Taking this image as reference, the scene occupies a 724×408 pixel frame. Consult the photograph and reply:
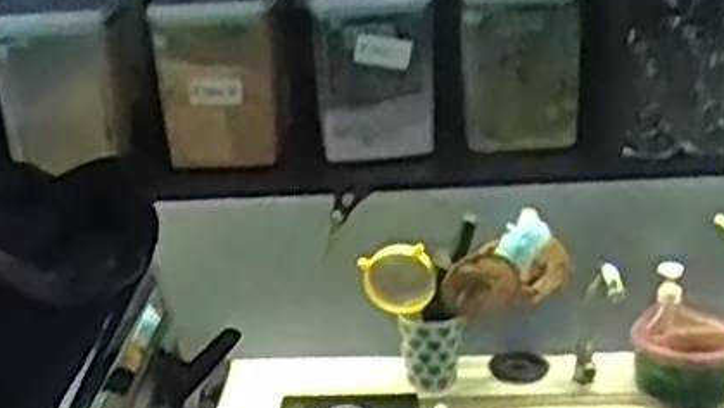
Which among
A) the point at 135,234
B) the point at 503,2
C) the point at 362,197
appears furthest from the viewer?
the point at 362,197

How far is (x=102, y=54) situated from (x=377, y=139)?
0.334 meters

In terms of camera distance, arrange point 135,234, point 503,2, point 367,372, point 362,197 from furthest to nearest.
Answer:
point 367,372 → point 362,197 → point 503,2 → point 135,234

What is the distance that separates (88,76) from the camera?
1.265 meters

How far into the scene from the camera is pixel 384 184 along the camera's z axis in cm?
142.5

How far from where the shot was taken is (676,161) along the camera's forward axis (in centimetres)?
131.0

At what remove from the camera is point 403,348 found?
1.607 m

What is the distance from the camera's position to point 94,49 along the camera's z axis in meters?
1.253

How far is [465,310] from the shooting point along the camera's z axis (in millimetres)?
1547

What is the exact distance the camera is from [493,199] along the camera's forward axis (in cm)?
150.7

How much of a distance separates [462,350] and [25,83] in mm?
706

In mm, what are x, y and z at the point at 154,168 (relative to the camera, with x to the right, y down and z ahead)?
(-259, -44, 1386)

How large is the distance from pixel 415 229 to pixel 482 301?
0.143 m

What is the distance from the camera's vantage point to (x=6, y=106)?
1283mm

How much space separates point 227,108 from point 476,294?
443 millimetres

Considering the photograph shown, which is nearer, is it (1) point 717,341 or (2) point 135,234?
(2) point 135,234

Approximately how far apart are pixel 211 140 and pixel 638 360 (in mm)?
678

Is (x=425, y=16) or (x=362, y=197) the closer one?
(x=425, y=16)

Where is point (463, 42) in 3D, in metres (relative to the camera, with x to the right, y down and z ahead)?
(0.119, -0.188, 1.309)

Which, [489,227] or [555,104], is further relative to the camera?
[489,227]

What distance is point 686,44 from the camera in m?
1.333

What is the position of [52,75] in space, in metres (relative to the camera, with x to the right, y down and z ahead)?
(-0.353, -0.147, 1.267)

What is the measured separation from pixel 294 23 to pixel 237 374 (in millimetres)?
582
